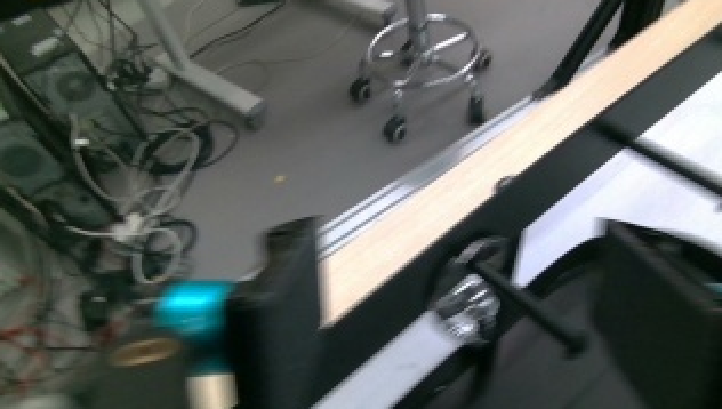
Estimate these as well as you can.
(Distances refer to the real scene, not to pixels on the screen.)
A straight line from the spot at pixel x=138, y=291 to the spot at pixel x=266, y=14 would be 120 cm long.
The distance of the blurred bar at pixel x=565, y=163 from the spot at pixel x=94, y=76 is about 144 cm.
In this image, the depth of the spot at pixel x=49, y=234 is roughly 128 cm.
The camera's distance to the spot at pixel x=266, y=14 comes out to 197 cm.
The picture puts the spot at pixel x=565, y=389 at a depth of 27 cm.
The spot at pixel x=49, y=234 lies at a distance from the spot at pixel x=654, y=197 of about 135 cm.
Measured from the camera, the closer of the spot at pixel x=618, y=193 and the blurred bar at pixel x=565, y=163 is the blurred bar at pixel x=565, y=163.
